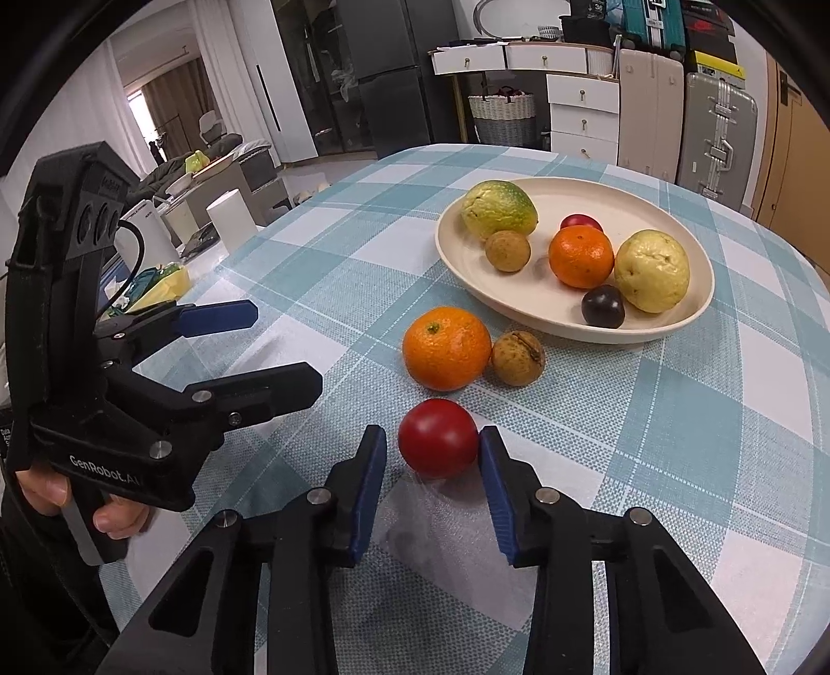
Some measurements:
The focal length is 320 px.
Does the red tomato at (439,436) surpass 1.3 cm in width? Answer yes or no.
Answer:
yes
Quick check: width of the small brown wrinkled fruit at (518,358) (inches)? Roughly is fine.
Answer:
1 in
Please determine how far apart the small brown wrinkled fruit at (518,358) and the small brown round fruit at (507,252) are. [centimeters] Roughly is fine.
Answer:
9 cm
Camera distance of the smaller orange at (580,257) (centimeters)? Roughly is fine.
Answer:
17 cm
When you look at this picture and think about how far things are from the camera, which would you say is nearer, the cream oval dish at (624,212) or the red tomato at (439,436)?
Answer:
the red tomato
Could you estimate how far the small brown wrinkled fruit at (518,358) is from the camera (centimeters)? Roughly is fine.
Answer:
14 cm
